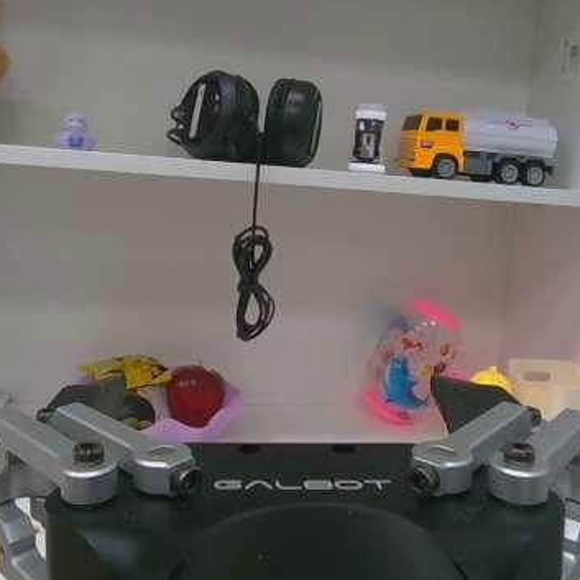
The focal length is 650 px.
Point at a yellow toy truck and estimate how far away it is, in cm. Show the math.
Pixel: (488, 145)
Opposite edges: (401, 139), (553, 151)
Size in pixels = √((553 − 401)² + (151 − 139)²) = 152 px
Real size ≈ 20.1 cm
Distance from the camera = focal length × real size ÷ size in pixels = 650 × 20.1 ÷ 152 = 86.0 cm
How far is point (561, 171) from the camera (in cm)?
88.2
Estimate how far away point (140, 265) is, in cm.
88.9
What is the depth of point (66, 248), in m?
0.869
